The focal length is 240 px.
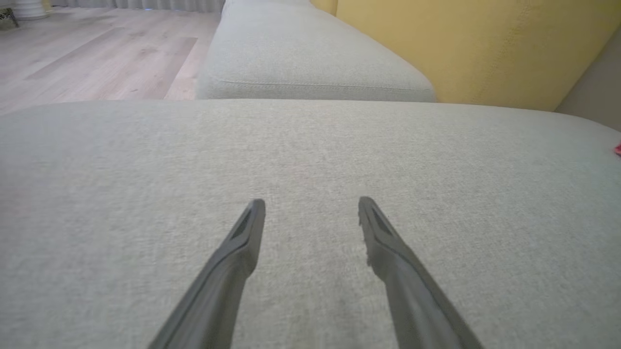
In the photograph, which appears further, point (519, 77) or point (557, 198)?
point (519, 77)

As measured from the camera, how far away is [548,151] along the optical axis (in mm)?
267

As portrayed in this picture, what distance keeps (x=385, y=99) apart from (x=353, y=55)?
0.141 metres

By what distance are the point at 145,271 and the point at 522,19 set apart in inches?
27.13

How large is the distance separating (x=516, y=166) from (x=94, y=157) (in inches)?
15.15

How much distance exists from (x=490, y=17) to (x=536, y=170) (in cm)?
43.7

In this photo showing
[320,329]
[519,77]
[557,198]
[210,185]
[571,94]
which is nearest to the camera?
[320,329]

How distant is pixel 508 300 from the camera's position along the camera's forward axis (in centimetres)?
13.3

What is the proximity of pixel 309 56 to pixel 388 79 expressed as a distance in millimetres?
184

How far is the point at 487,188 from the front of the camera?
20.0 cm

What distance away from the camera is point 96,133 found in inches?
8.57

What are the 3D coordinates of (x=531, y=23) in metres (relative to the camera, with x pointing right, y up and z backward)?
(0.426, 0.312, -0.428)

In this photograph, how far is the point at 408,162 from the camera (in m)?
0.216

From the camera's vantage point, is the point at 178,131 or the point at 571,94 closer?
the point at 178,131

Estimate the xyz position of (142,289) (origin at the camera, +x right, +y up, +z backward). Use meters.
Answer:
(-0.086, -0.053, -0.118)

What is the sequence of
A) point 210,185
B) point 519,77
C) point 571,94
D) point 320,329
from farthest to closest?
point 571,94 → point 519,77 → point 210,185 → point 320,329

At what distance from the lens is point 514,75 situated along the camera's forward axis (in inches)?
19.46

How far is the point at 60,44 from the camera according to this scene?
1.496 meters

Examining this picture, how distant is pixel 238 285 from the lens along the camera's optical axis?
7.8 cm

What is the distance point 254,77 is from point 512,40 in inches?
20.52

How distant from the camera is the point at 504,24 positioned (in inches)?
17.77

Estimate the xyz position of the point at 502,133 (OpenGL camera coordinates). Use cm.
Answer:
(24.1, 6.6, -29.1)

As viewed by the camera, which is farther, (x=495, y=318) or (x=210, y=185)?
(x=210, y=185)
